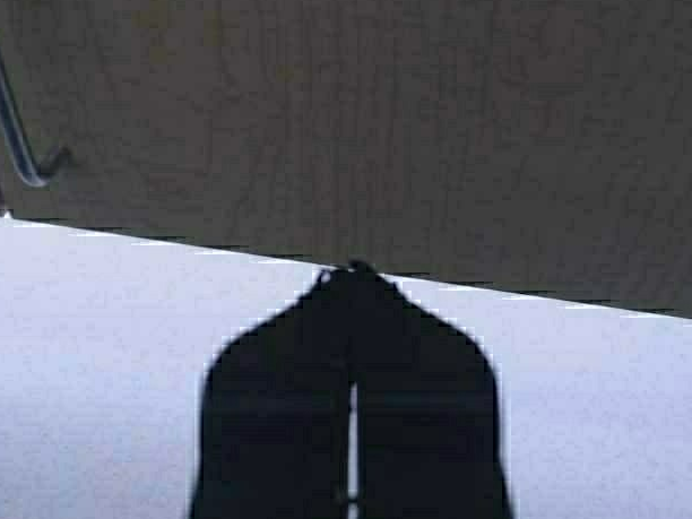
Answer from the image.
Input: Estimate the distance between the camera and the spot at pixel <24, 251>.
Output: The spot at pixel <24, 251> sits about 27.4 inches away.
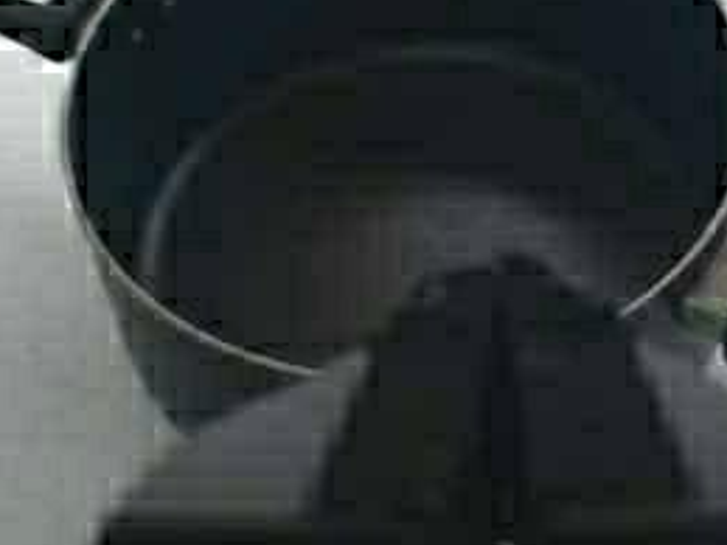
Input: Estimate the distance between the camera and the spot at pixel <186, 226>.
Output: The spot at pixel <186, 226> sits about 24.0 inches away.
